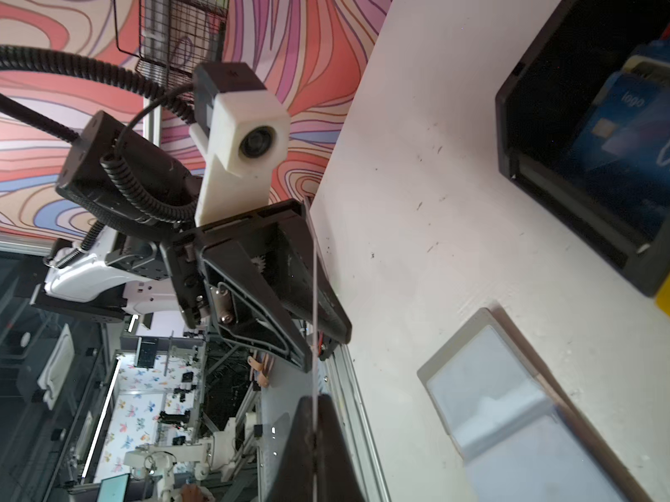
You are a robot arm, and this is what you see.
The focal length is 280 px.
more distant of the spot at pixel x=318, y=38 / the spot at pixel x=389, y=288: the spot at pixel x=318, y=38
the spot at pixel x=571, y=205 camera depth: 18 cm
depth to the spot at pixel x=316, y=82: 59 cm
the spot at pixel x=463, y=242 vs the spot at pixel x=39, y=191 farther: the spot at pixel x=39, y=191
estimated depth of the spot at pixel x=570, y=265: 21 cm
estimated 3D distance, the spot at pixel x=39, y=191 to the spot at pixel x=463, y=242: 86 cm
